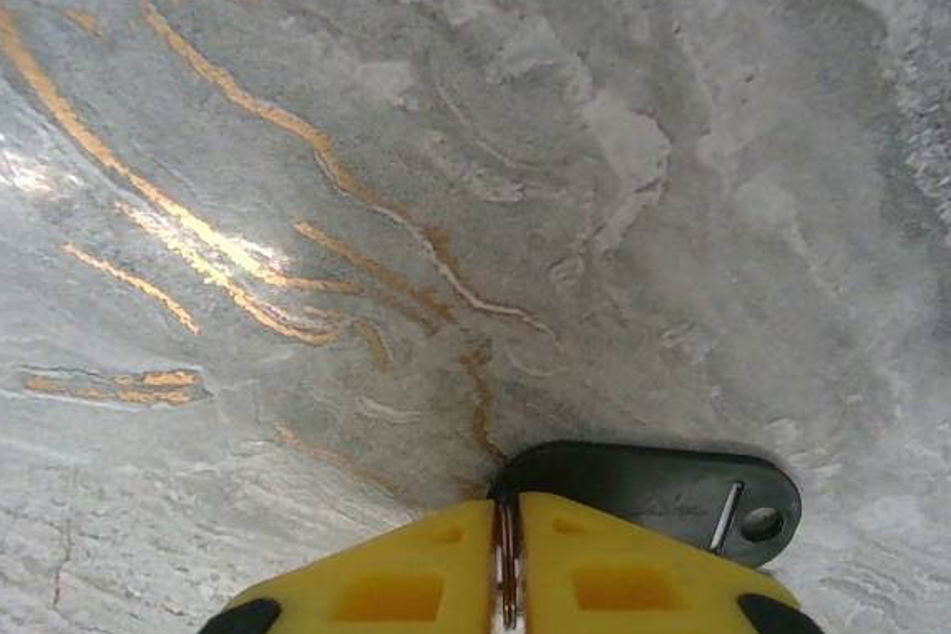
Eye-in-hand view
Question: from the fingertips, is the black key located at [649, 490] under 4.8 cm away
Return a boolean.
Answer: true

